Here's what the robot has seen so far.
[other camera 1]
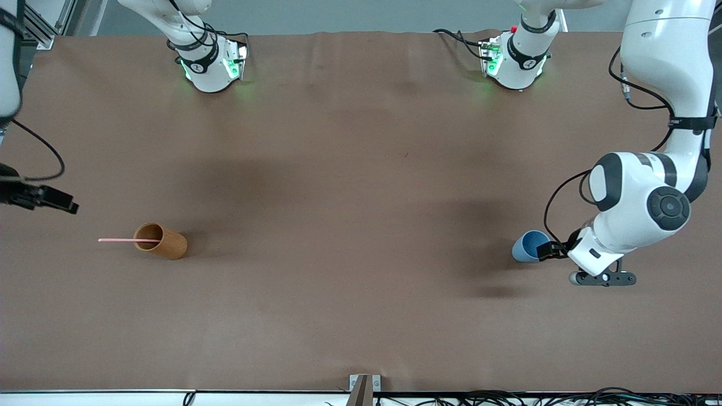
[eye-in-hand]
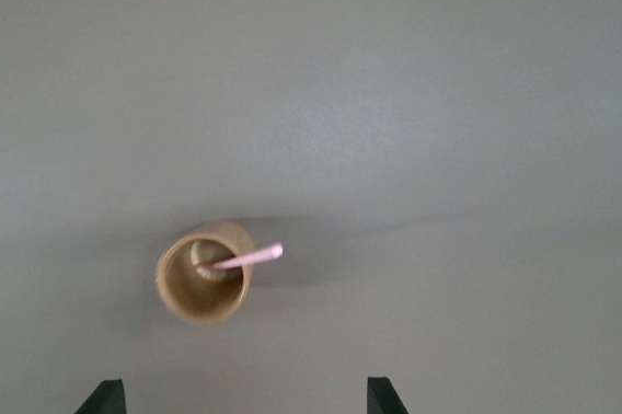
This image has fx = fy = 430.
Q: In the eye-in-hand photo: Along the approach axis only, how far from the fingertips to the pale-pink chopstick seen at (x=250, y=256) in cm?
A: 22.2 cm
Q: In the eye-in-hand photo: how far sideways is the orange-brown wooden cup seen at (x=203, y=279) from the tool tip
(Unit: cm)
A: 6.7 cm to the left
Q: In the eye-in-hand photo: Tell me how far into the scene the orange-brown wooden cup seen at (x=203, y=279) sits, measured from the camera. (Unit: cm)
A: 48.1 cm
